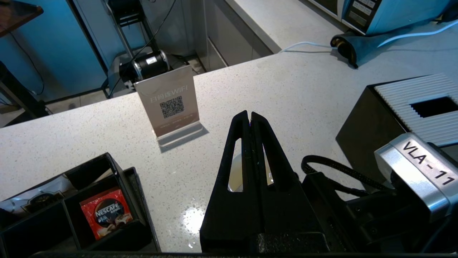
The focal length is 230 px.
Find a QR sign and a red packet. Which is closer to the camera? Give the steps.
QR sign: pixel (172, 106), depth ≈ 45.8 cm
Red packet: pixel (105, 208), depth ≈ 36.4 cm
Comparison: 36.4 < 45.8
Answer: red packet
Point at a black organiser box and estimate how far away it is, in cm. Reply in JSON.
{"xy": [54, 229], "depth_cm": 35.1}
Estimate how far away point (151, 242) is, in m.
0.384
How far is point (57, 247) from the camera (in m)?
0.367
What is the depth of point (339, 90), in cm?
61.0
